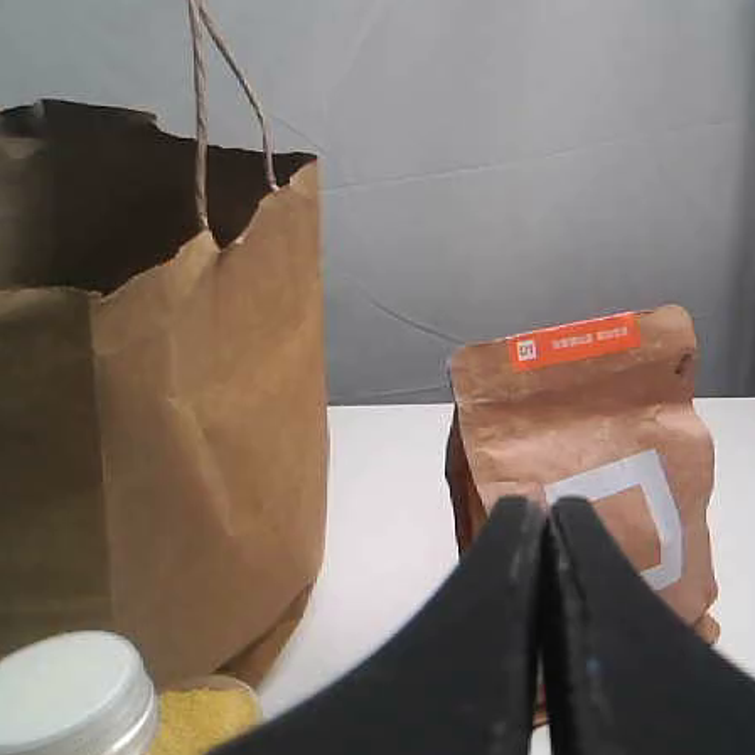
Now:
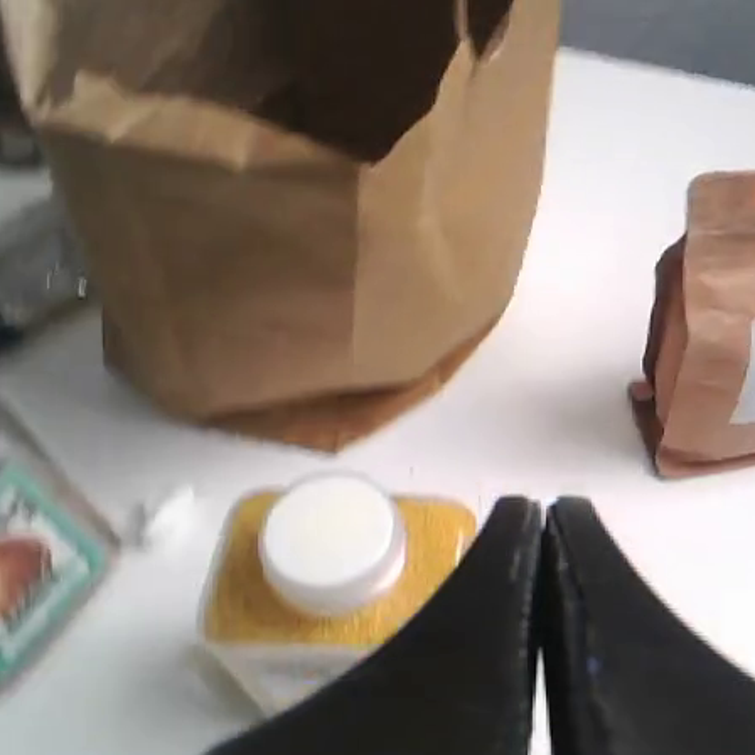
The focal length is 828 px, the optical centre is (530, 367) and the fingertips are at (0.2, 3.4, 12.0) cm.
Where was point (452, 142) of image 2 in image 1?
[200, 318]
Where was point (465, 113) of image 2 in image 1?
[215, 304]
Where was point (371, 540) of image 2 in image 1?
[106, 675]
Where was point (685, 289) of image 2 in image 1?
[470, 464]
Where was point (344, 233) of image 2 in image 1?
[84, 395]
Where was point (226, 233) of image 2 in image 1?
out of view
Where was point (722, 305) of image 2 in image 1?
[510, 476]
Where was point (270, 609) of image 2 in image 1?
out of view
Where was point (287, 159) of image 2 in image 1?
[17, 306]
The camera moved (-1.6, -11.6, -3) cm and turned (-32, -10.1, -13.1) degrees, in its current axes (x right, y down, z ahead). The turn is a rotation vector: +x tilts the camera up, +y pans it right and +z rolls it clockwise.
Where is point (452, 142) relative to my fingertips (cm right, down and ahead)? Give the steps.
In image 1: (200, 318)
Lens distortion: small
Corrected for the turn = (200, 318) rotated by (32, 10.1, 13.1) degrees = (387, -277)
Shift in y = -277 - 142 = -419 px
Pixels from centre = -277 - 367 = -644 px
Depth = (focal length * move down - pixels from centre * move ahead) / shift = (828 * (-11.6) - (-644) * (-3)) / (-419) = (-9604.8 - 1932) / (-419) = -11536.8 / (-419) = 27.5 cm
Right of the camera = (x - centre x) * depth / focal length = (452 - 530) * 27.5 / 828 = -2.6 cm
Down from the camera = (y - centre y) * depth / focal length = (142 - 367) * 27.5 / 828 = -7.5 cm
From the fingertips = (right, down, depth) - fingertips = (-2.6, -7.5, 27.5) - (0.2, 3.4, 12.0) = (-2.8, -10.9, 15.5) cm
Between the fingers? no
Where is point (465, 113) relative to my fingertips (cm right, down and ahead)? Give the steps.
In image 1: (215, 304)
Lens distortion: small
Corrected for the turn = (215, 304) rotated by (32, 10.1, 13.1) degrees = (405, -295)
Shift in y = -295 - 113 = -408 px
Pixels from centre = -295 - 367 = -662 px
Depth = (focal length * move down - pixels from centre * move ahead) / shift = (828 * (-11.6) - (-662) * (-3)) / (-408) = (-9604.8 - 1986) / (-408) = -11590.8 / (-408) = 28.4 cm
Right of the camera = (x - centre x) * depth / focal length = (465 - 530) * 28.4 / 828 = -2.2 cm
Down from the camera = (y - centre y) * depth / focal length = (113 - 367) * 28.4 / 828 = -8.7 cm
From the fingertips = (right, down, depth) - fingertips = (-2.2, -8.7, 28.4) - (0.2, 3.4, 12.0) = (-2.4, -12.1, 16.4) cm
Between the fingers? no
